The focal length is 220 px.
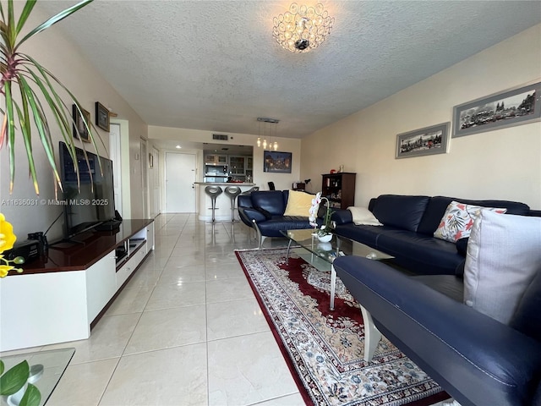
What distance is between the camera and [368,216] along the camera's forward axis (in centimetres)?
311

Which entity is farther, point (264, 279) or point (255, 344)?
point (264, 279)

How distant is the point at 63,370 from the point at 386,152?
4.05 metres

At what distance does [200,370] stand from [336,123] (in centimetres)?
490

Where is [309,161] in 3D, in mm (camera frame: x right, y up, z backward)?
(1088, 1135, -6000)

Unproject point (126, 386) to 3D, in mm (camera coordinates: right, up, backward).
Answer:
(-688, -873, -1034)

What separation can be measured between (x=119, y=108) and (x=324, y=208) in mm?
3681

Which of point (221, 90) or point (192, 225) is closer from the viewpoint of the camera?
point (221, 90)

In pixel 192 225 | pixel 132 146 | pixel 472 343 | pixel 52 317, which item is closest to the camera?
pixel 472 343

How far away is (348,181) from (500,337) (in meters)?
3.84

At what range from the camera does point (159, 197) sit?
6.48 meters

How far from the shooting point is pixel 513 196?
2080 mm

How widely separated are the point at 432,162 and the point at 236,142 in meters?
4.52

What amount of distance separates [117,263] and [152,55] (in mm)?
2219

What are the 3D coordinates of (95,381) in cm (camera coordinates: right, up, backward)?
(-85, -87, -105)

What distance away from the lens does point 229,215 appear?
5754mm

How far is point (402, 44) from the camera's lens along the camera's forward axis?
7.07 ft

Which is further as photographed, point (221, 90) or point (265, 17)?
point (221, 90)

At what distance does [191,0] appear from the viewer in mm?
1672

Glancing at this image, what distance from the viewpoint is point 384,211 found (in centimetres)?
309

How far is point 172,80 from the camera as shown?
2.99 m

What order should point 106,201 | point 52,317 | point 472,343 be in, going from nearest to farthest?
point 472,343, point 52,317, point 106,201

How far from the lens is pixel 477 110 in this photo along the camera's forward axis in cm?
234
